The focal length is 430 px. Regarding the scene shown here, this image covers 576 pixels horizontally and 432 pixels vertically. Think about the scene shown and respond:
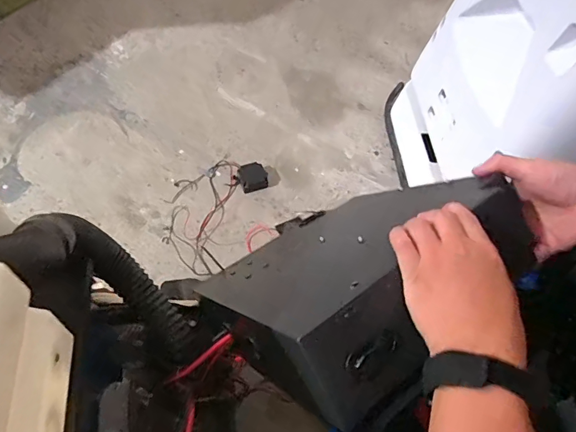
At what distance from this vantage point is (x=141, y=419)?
1.604 feet

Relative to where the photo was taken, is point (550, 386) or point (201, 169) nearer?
point (550, 386)

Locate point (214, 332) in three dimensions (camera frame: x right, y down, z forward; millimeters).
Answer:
(-92, 142, 542)

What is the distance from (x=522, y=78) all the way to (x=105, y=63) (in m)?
1.032

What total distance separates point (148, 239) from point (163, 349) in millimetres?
408

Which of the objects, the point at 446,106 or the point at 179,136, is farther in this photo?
the point at 179,136

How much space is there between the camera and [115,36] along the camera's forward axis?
1.270m

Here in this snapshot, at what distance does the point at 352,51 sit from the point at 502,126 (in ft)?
2.526

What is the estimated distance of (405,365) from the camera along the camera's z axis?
0.338 meters

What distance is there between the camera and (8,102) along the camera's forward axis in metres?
1.056

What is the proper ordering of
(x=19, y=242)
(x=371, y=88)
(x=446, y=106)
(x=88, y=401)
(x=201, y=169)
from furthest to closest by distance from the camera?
(x=371, y=88) → (x=201, y=169) → (x=446, y=106) → (x=88, y=401) → (x=19, y=242)

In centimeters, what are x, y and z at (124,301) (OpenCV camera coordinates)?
(-20.1, 10.3, 52.3)

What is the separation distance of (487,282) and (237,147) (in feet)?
2.618

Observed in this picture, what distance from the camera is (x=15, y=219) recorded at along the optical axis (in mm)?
883

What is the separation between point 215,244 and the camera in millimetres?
905

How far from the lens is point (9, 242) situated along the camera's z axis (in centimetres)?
32.3

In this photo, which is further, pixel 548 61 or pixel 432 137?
pixel 432 137

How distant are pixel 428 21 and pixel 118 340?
1432 mm

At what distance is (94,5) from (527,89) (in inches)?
50.13

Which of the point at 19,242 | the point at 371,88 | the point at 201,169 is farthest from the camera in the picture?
the point at 371,88

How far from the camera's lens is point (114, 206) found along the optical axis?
926 mm

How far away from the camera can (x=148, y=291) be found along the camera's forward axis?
0.537 metres

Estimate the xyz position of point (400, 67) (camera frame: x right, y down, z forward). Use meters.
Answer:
(0.331, -0.445, 1.288)
